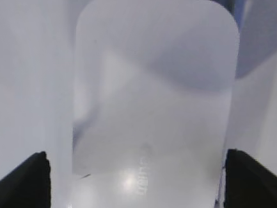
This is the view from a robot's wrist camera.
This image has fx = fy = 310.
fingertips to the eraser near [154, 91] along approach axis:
1.4 cm
